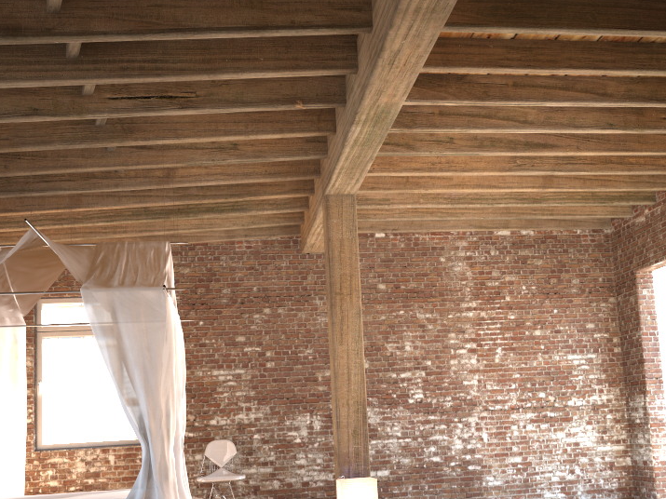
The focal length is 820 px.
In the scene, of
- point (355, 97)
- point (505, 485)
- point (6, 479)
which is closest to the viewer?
point (355, 97)

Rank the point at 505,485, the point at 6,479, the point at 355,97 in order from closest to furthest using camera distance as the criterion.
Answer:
the point at 355,97, the point at 6,479, the point at 505,485

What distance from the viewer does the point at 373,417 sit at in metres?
9.96

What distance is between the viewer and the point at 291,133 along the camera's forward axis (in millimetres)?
6857

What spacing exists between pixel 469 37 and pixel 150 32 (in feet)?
7.36

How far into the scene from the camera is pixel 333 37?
5807mm

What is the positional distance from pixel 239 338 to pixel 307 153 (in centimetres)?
331

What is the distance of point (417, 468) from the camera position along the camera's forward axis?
990 cm

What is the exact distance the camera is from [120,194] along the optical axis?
27.4 ft

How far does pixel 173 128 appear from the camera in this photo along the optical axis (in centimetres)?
674

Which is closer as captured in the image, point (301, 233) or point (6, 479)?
point (6, 479)

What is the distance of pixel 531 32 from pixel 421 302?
538 cm

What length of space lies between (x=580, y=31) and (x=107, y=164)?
13.2ft

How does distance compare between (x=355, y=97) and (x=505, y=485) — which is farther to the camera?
(x=505, y=485)

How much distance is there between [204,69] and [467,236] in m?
5.73

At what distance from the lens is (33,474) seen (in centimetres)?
935

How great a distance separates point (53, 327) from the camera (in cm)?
982

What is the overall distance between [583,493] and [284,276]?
469cm

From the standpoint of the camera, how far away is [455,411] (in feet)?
33.2

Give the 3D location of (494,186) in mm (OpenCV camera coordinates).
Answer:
(1730, -671, 8878)

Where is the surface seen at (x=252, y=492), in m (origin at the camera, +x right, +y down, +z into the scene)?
(-0.94, 2.89, 9.59)

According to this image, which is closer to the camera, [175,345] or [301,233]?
[175,345]

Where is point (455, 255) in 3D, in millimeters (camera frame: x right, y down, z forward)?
(1571, 80, 10564)
